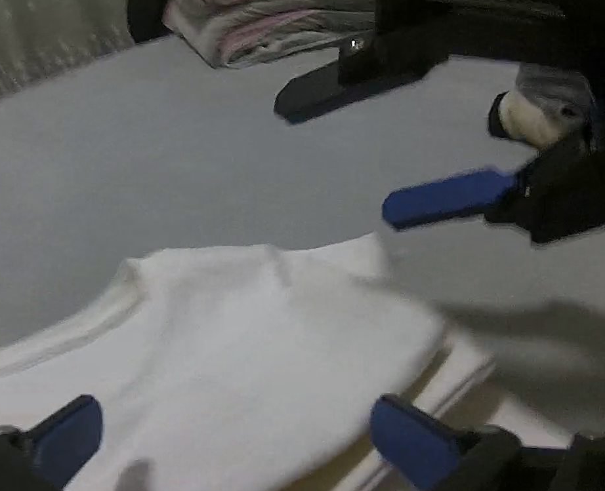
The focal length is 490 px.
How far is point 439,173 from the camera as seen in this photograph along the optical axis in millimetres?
362

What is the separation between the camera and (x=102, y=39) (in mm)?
1978

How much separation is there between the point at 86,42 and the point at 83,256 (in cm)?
206.1

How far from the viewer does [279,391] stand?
0.602ft

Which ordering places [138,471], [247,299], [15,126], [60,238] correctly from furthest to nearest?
[15,126], [60,238], [247,299], [138,471]

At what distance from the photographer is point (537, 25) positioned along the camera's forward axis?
0.12 meters

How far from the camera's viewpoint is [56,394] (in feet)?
0.68

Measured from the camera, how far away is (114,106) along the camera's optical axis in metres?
0.68

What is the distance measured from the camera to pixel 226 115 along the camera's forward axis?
54.0 cm

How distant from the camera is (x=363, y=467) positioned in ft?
0.52

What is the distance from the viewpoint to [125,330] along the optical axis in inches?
9.46

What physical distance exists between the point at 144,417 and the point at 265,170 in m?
0.25

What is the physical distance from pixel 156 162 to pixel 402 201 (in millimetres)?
327

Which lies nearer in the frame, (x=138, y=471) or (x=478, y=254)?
(x=138, y=471)

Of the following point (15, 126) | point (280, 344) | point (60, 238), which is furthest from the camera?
point (15, 126)

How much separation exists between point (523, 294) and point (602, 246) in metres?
0.08

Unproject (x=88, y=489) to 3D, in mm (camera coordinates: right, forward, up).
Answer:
(-80, 155, -93)

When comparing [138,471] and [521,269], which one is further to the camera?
[521,269]

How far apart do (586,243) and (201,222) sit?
0.854 ft

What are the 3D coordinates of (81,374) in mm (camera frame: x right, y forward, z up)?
(-109, 218, -63)

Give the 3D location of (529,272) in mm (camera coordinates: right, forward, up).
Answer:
(129, 254, -13)

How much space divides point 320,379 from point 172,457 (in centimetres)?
6.5

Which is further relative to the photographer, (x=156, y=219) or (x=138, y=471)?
(x=156, y=219)
